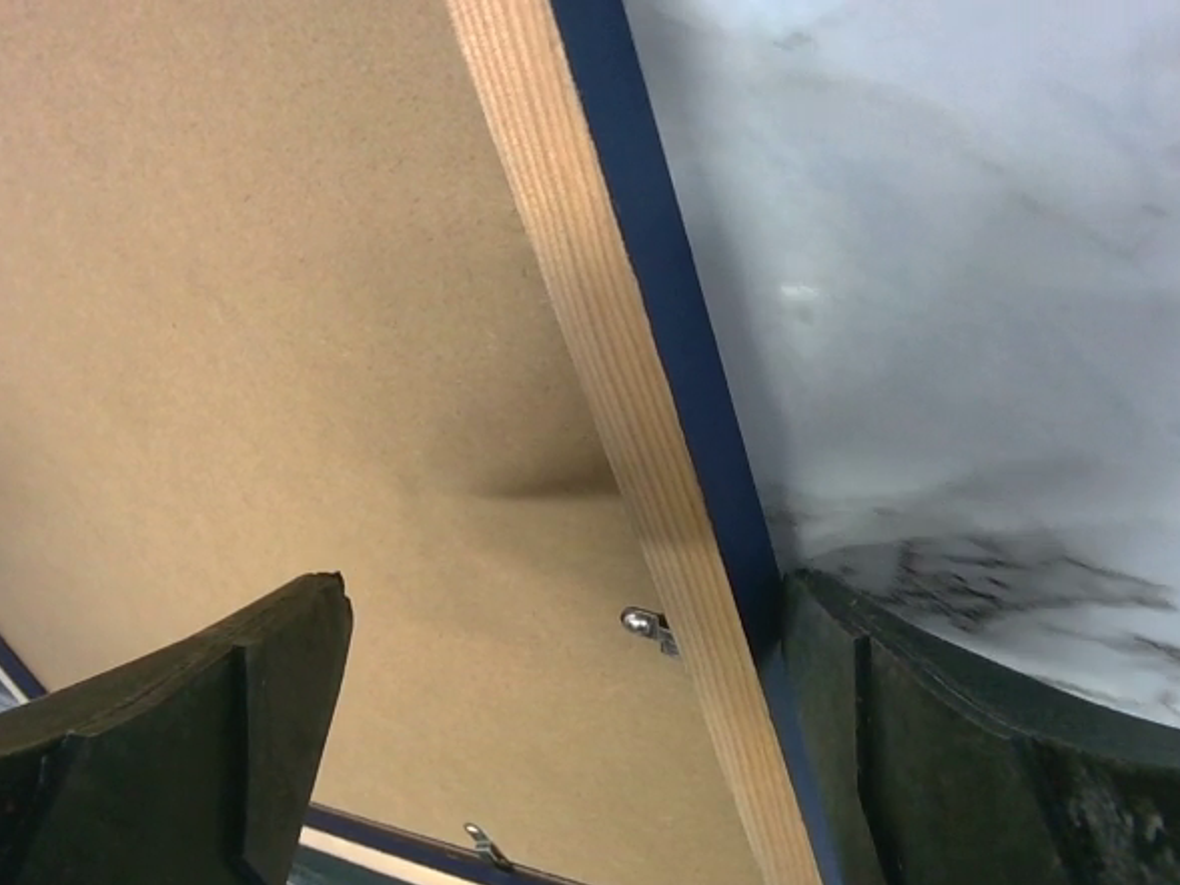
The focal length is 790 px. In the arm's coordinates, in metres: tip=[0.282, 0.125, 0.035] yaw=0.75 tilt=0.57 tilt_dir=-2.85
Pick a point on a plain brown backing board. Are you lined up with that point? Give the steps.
Plain brown backing board: pixel (257, 345)
Where the gripper would land: (602, 542)
Offset right in the image ≈ -0.093 m
Offset up in the image ≈ 0.021 m
Image right, in the arm's axes = (cos(yaw), sin(yaw)) = (cos(0.75), sin(0.75)) = (0.732, 0.682)
Image up, in the arm's axes = (-sin(yaw), cos(yaw)) = (-0.682, 0.732)
Move = offset right * image right + offset up * image up = -0.093 * (0.732, 0.682) + 0.021 * (-0.682, 0.732) = (-0.082, -0.048) m
Target = tip + move = (0.282, 0.125) + (-0.082, -0.048) = (0.200, 0.077) m
Distance to move = sqrt((-0.082)^2 + (-0.048)^2) = 0.095 m
Lined up (within 0.02 m)? 0.095 >= 0.02, so no
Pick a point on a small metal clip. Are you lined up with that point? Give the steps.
Small metal clip: pixel (640, 621)
Where the gripper would land: (602, 542)
Offset right in the image ≈ 0.009 m
Offset up in the image ≈ -0.018 m
Image right, in the arm's axes = (cos(yaw), sin(yaw)) = (cos(0.75), sin(0.75)) = (0.732, 0.682)
Image up, in the arm's axes = (-sin(yaw), cos(yaw)) = (-0.682, 0.732)
Move = offset right * image right + offset up * image up = 0.009 * (0.732, 0.682) + (-0.018) * (-0.682, 0.732) = (0.019, -0.007) m
Target = tip + move = (0.282, 0.125) + (0.019, -0.007) = (0.301, 0.118) m
Distance to move = sqrt(0.019^2 + (-0.007)^2) = 0.02025 m
Lined up (within 0.02 m)? 0.02025 >= 0.02, so no
